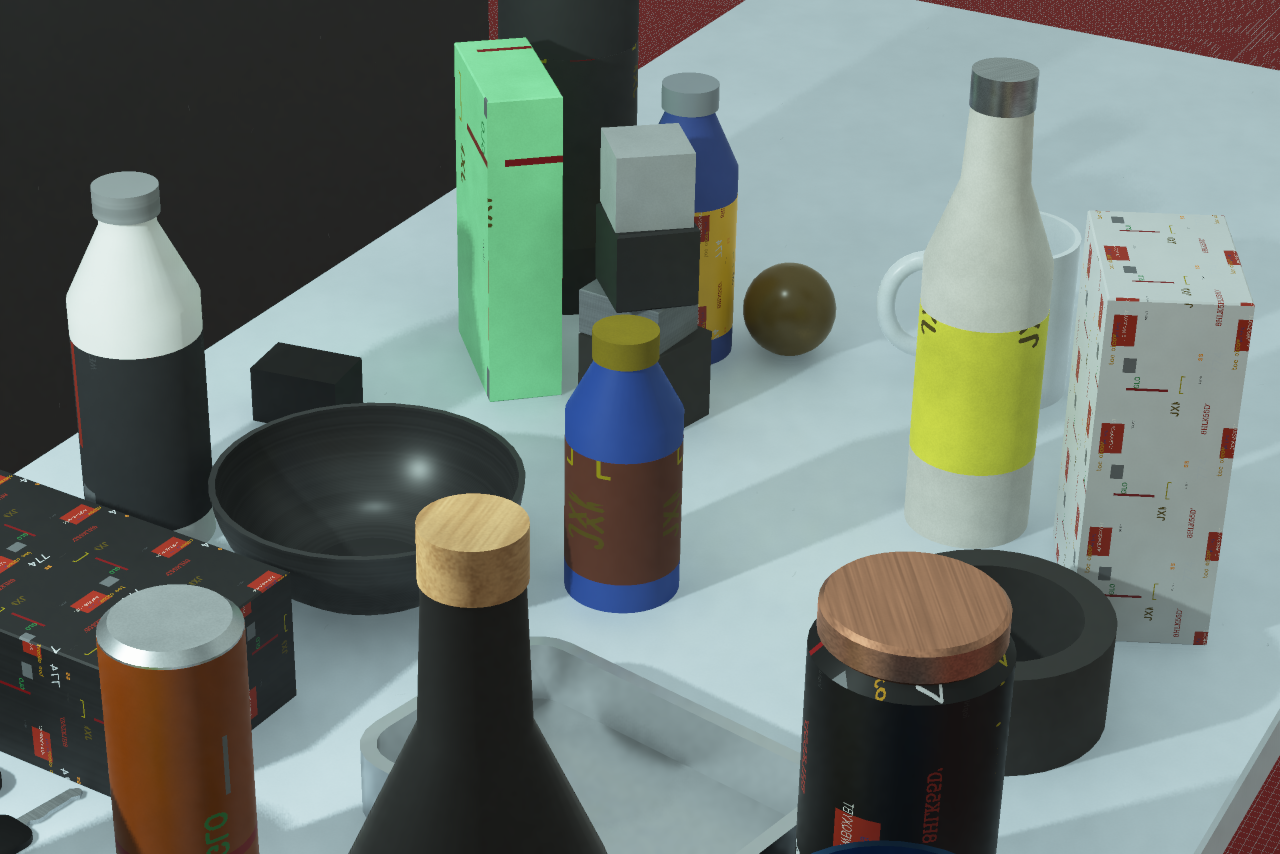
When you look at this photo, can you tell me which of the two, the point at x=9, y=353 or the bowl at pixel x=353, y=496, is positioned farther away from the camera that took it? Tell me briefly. The point at x=9, y=353.
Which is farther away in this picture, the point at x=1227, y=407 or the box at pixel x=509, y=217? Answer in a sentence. The box at pixel x=509, y=217 is the more distant one.
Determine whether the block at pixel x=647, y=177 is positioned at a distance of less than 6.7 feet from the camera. Yes.
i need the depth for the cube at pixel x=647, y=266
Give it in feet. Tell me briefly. Approximately 4.3 feet.
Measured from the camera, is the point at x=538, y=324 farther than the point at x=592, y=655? Yes.
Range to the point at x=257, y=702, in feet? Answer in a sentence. The camera is 3.7 feet from the point at x=257, y=702.
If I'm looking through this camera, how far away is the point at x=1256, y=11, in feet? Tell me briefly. 14.5 feet, roughly.
